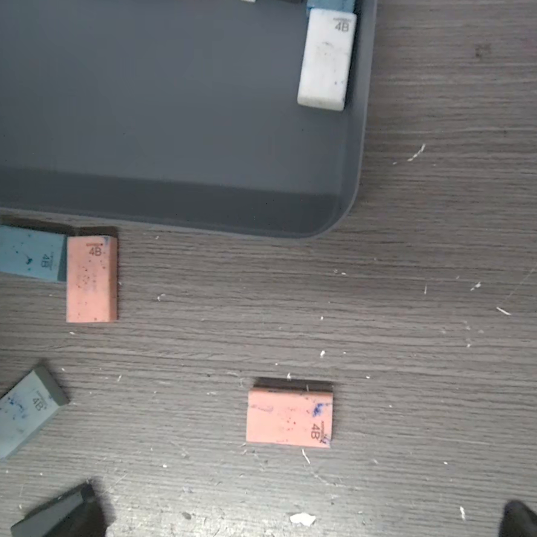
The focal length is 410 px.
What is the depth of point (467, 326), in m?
0.210
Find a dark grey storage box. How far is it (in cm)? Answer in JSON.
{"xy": [124, 111], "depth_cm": 23.2}
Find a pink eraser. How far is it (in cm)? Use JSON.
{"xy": [288, 416], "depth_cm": 20.8}
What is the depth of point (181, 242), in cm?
22.8
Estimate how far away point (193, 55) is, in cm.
22.8
